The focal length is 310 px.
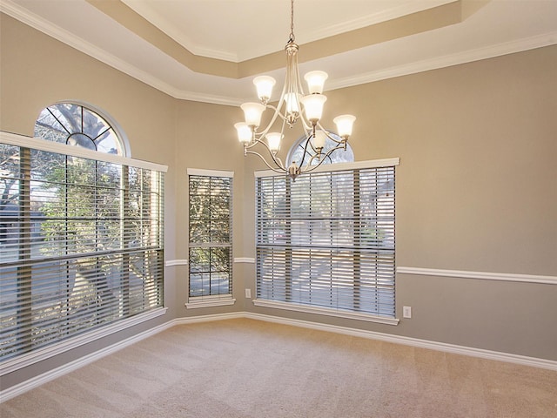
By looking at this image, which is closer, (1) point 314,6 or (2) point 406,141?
(1) point 314,6

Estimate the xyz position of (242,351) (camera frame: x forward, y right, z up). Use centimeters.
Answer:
(310, -36, -143)

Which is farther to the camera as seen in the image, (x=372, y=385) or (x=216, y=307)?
(x=216, y=307)

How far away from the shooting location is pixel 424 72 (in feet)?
10.5

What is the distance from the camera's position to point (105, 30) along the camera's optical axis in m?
2.66

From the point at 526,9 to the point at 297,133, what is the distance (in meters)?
2.32

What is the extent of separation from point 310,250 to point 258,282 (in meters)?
0.87

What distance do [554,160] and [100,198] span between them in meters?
4.19

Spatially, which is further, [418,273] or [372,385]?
[418,273]

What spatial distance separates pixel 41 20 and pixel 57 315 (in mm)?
2424

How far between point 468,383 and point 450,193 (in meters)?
1.69

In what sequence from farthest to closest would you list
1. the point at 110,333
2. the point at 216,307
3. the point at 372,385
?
the point at 216,307, the point at 110,333, the point at 372,385

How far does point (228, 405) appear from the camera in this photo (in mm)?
2242

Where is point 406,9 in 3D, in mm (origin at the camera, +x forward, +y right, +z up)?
(2721, 1121, 1757)

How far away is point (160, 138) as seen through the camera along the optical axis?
368 centimetres

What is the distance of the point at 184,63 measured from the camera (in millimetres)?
3252

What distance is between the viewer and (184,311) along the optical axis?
391 cm

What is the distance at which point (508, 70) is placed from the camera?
9.49 ft

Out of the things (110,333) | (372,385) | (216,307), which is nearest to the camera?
(372,385)

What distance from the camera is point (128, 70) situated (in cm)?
325

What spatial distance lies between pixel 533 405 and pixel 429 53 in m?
3.06

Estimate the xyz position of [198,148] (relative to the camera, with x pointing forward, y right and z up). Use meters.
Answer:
(3.96, -1.02, 0.77)

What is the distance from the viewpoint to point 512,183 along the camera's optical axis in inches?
113
